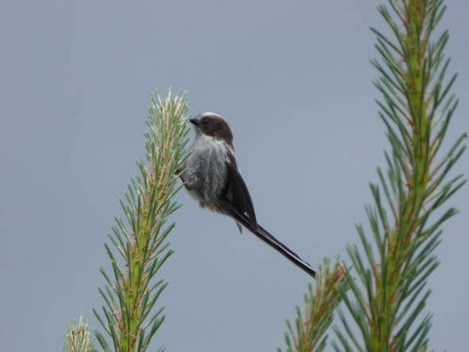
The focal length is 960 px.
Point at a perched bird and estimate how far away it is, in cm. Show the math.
Position in the image: (224, 180)
Edge pixels: (189, 120), (313, 276)
Size in the image = √((313 - 189)² + (276 - 120)²) = 199 px
True size ≈ 13.0 cm
Distance from the camera = focal length × true size / size in the image = 960 × 13.0 / 199 = 62.7 cm
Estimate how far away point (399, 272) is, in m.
0.315
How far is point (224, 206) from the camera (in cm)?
62.8
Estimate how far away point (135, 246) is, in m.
0.355
